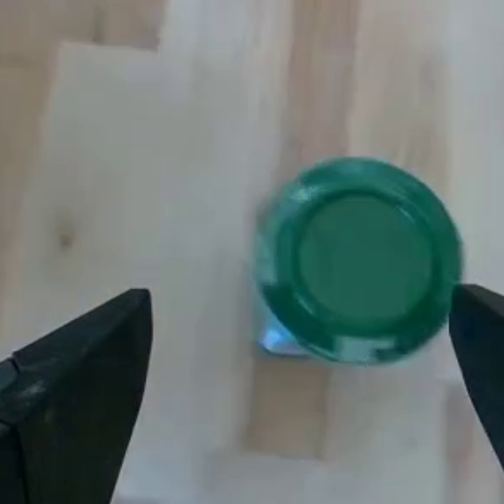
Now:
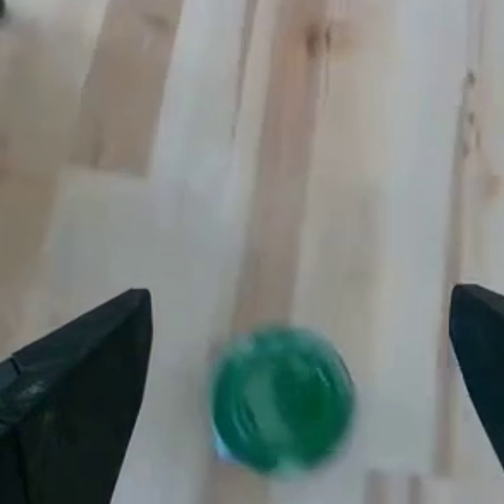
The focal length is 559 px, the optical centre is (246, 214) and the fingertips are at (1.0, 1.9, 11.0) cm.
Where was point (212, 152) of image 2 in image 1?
[236, 19]
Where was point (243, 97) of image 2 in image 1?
out of view
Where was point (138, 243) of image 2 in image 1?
[152, 128]
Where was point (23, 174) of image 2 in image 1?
[13, 54]
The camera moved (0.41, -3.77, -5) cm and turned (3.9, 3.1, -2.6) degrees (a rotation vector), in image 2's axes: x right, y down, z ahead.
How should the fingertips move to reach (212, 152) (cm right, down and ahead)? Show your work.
Same point in image 1: (236, 19)
Lens distortion: small
Without the rotation = (236, 19) rotated by (-3.9, -3.1, 2.6) degrees = (214, 59)
Shift in y = 59 − 152 = -93 px
Pixels from centre = 59 − 214 = -155 px
Depth = (focal length × move down − pixels from centre × move ahead) / shift = (559 × (-3.77) − (-155) × (-5)) / (-93) = (-2107.43 − 775) / (-93) = -2882.43 / (-93) = 31.0 cm
Right of the camera = (x − centre x) × depth / focal length = (212 − 246) × 31.0 / 559 = -1.9 cm
Down from the camera = (y − centre y) × depth / focal length = (152 − 214) × 31.0 / 559 = -3.4 cm
Offset = (right, down, depth) − fingertips = (-1.9, -3.4, 31.0) − (1.0, 1.9, 11.0) = (-2.9, -5.3, 20.0) cm
Between the fingers? no
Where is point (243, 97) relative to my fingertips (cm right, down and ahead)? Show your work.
Same point in image 1: out of view, so can't triangulate
Depth by eye ≈ 31.8 cm
Right of the camera = (x − centre x) × depth / focal length = (243 − 246) × 31.8 / 559 = -0.2 cm
Down from the camera = (y − centre y) × depth / focal length = (97 − 214) × 31.8 / 559 = -6.7 cm
Offset = (right, down, depth) − fingertips = (-0.2, -6.7, 31.8) − (1.0, 1.9, 11.0) = (-1.2, -8.6, 20.8) cm
Between the fingers? no
